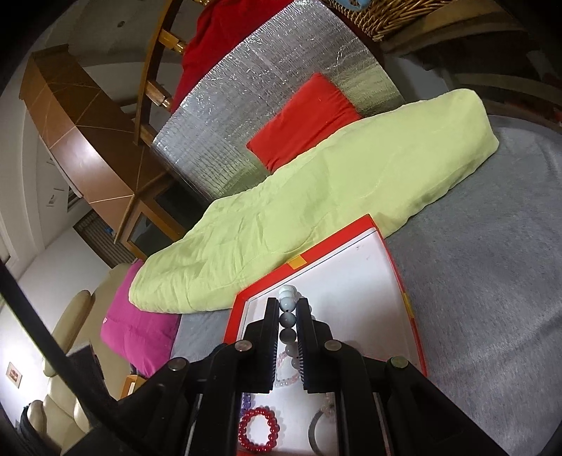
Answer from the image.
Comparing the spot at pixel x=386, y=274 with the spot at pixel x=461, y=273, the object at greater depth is the spot at pixel x=386, y=274.
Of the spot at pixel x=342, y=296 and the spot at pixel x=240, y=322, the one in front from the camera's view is the spot at pixel x=342, y=296.
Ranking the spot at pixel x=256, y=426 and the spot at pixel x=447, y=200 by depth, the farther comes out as the spot at pixel x=447, y=200.
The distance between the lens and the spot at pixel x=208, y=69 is 59 cm.
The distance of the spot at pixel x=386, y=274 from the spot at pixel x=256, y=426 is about 23 cm.
